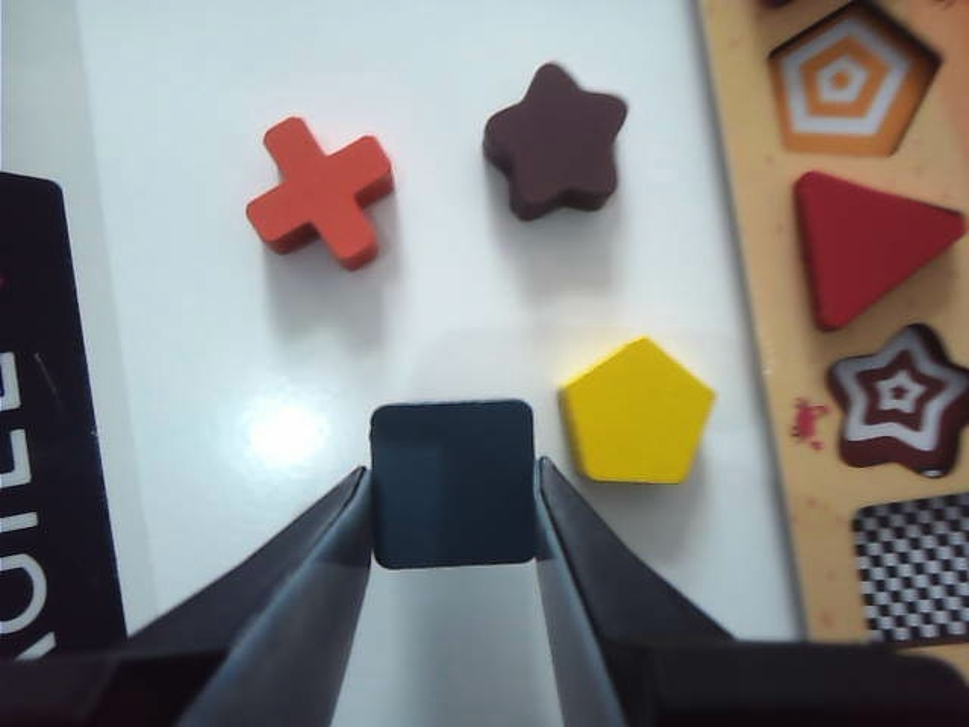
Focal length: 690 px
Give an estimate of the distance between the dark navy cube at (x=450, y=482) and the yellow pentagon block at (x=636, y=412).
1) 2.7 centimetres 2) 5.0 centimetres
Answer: 2
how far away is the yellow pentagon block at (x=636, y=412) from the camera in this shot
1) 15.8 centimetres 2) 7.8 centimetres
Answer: 1
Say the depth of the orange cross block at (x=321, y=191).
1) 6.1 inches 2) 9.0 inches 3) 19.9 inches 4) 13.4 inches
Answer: 1
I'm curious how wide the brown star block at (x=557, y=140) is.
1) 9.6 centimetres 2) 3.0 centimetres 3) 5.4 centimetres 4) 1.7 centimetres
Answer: 2
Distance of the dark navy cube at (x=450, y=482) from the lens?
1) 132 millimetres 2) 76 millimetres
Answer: 1
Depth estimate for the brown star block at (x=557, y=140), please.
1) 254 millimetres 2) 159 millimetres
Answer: 2
